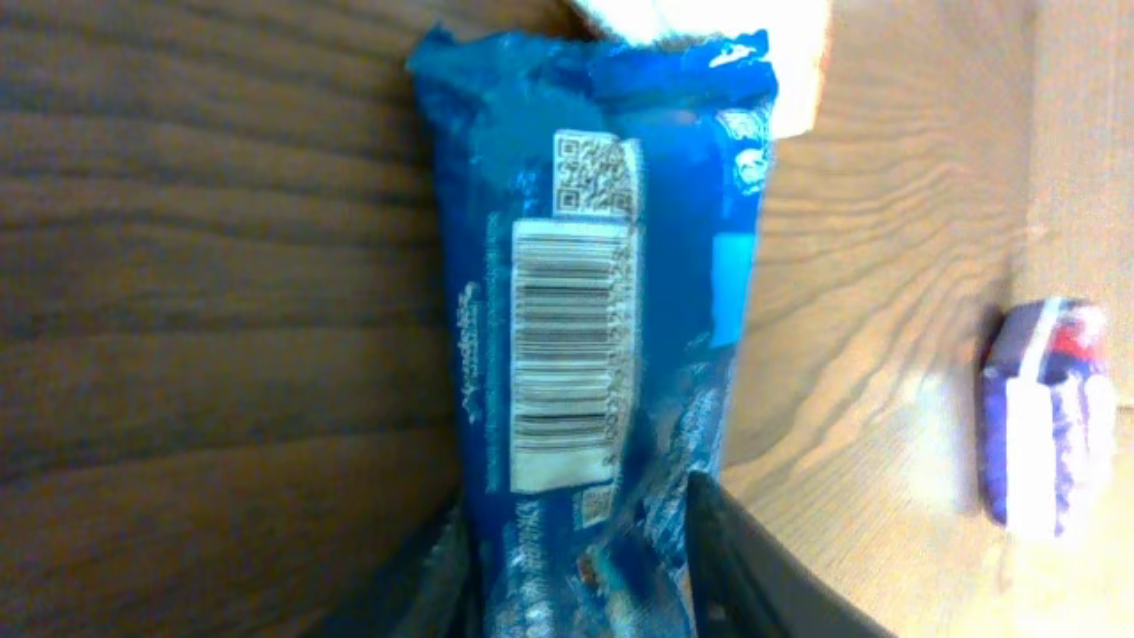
[INFO] the barcode at x=573, y=256 longest visible dimension: 3.6 centimeters
[INFO] direct distance the purple package at x=1049, y=390–the blue packet at x=605, y=140: 42.9 centimeters
[INFO] nearer to lens (the blue packet at x=605, y=140 / the purple package): the blue packet
